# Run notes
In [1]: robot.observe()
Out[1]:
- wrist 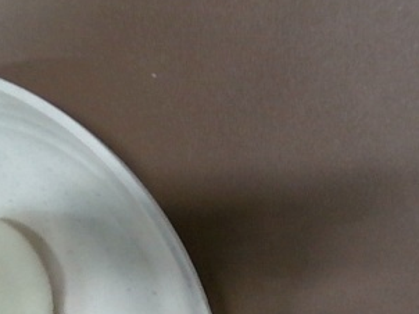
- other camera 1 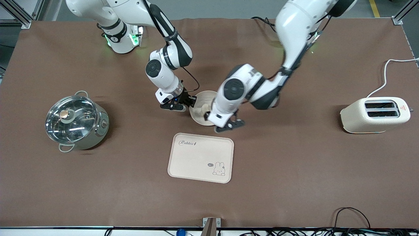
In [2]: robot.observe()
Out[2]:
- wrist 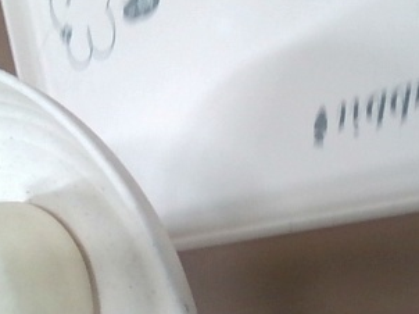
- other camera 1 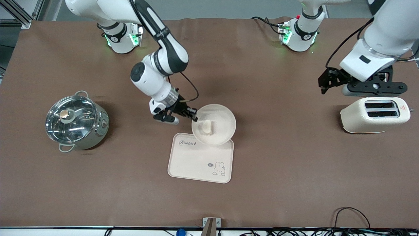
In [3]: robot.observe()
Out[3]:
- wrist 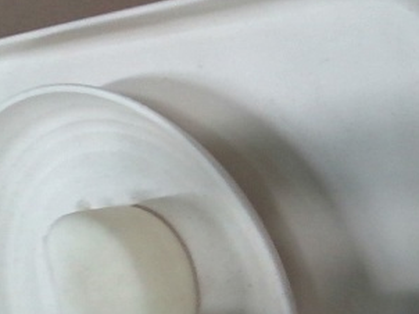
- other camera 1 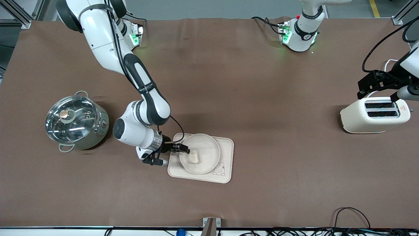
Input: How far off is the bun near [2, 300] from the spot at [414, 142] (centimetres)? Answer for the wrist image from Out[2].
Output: 17.8
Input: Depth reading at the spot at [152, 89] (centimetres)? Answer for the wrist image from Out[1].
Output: 16.8
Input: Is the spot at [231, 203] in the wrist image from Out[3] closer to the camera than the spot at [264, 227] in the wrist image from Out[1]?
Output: No
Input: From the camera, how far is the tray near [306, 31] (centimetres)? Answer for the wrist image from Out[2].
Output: 26.1
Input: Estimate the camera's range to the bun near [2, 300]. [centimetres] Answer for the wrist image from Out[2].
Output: 15.1
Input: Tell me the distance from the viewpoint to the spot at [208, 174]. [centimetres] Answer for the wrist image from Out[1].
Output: 16.4
